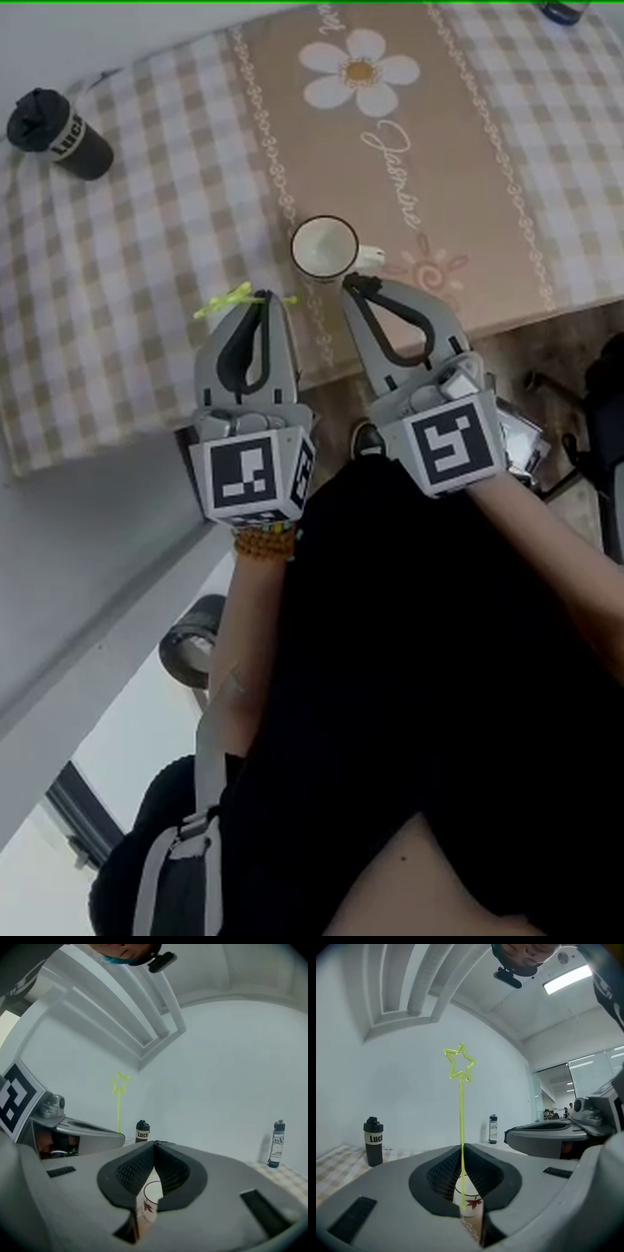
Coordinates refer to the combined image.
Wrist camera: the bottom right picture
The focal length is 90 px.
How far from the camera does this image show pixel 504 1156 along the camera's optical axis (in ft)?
0.236

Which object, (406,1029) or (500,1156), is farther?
(406,1029)

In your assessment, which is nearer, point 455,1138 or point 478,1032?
point 455,1138

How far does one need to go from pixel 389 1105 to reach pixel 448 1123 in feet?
1.352

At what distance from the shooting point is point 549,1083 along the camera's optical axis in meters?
3.364

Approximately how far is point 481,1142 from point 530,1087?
1.643 meters

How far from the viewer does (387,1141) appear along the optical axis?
0.392m

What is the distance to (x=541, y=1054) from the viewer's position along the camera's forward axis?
2235 millimetres

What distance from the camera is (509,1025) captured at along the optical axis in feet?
6.792

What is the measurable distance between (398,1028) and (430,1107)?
687 mm

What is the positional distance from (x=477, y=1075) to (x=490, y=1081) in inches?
7.39

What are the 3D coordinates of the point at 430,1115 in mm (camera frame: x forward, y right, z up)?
(575, -266, -117)

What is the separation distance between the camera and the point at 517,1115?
1.247 m

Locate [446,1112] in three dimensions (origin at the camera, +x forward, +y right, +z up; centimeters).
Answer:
(64.6, -16.9, -10.4)

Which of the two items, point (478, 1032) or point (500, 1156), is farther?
point (478, 1032)

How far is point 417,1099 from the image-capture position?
21.29 inches

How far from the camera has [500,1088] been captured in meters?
1.071
